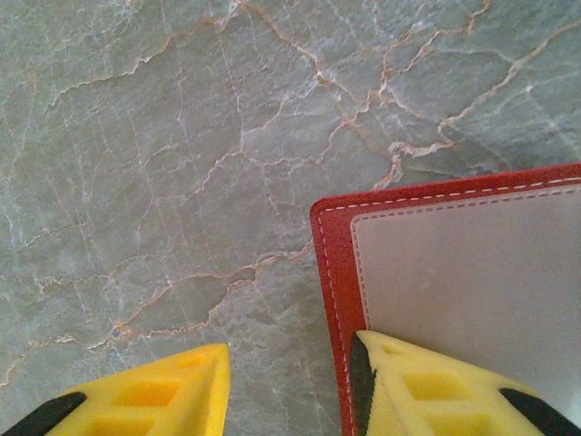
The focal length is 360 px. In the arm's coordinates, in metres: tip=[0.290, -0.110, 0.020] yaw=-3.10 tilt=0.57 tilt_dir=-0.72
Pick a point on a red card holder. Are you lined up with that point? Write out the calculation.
Red card holder: pixel (335, 272)
Spot straight below the gripper: (308, 334)
Error right in the image ≈ 0.009 m
Error up in the image ≈ 0.020 m
Image right, in the arm's axes = (cos(yaw), sin(yaw)) = (cos(-3.10), sin(-3.10)) = (-0.999, -0.042)
Image up, in the arm's axes = (-sin(yaw), cos(yaw)) = (0.042, -0.999)
Move = error right × image right + error up × image up = 0.009 × (-0.999, -0.042) + 0.020 × (0.042, -0.999) = (-0.008, -0.020) m
New position = tip + move = (0.290, -0.110) + (-0.008, -0.020) = (0.282, -0.130) m
Distance to move = √((-0.008)² + (-0.020)²) = 0.022 m
Lined up (within 0.02 m)? 0.022 ≥ 0.02, so no
